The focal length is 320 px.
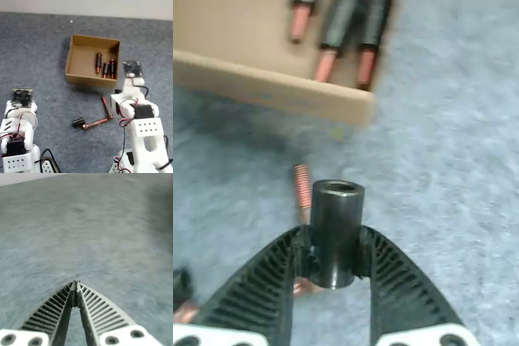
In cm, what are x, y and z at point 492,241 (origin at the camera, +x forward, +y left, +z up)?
(19.5, -8.8, -4.1)

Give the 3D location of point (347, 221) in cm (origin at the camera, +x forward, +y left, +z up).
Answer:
(11.5, -0.1, -1.7)

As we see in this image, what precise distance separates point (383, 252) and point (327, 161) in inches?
4.07

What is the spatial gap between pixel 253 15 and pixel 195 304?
18.6 centimetres

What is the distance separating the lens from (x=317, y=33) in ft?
0.70

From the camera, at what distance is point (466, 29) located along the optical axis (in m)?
0.21

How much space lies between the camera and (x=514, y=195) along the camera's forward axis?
0.649 feet

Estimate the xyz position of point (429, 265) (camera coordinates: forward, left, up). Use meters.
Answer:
(0.195, -0.050, -0.056)

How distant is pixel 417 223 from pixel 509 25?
142 millimetres

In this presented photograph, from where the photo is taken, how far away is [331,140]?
0.677 feet

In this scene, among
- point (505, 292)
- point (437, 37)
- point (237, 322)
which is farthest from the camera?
point (437, 37)

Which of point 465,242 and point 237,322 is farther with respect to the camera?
point 465,242

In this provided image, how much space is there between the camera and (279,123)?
209 mm

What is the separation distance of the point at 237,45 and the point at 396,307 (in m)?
0.20

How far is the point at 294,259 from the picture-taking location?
11.2 cm

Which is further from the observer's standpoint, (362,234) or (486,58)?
(486,58)

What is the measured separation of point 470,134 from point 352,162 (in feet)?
0.25

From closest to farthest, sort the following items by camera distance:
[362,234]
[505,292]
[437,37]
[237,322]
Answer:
[237,322] < [362,234] < [505,292] < [437,37]

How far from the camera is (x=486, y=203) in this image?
0.649 feet

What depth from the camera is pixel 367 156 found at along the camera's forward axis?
0.20 m

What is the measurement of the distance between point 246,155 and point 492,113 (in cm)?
15.8

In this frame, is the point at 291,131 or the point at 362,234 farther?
the point at 291,131

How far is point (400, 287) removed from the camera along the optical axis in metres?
0.09
